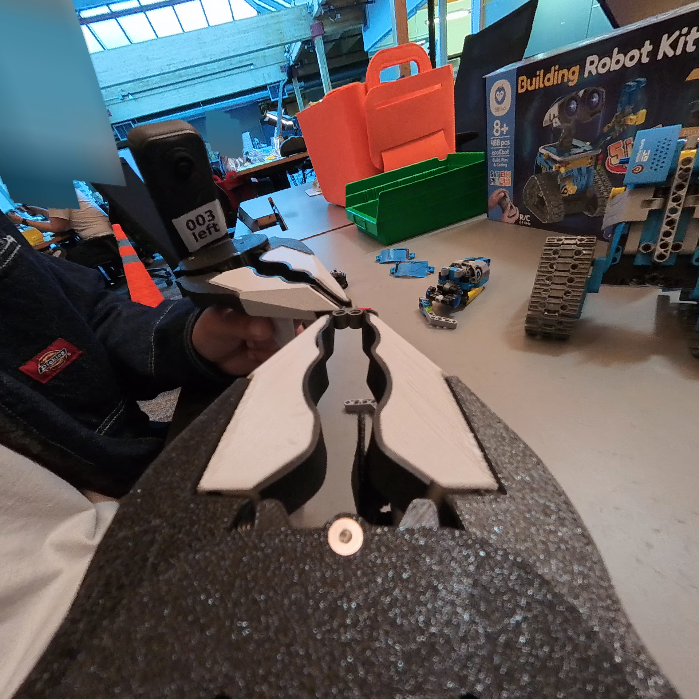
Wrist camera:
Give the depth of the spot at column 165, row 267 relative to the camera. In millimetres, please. 3540 mm
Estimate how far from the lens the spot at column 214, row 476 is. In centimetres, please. 6.6 cm
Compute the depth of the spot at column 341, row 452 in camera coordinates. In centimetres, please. 23.9 cm
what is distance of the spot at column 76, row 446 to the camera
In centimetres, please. 24.0 cm
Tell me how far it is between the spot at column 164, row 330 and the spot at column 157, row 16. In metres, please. 7.133 m
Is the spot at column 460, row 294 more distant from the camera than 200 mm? yes
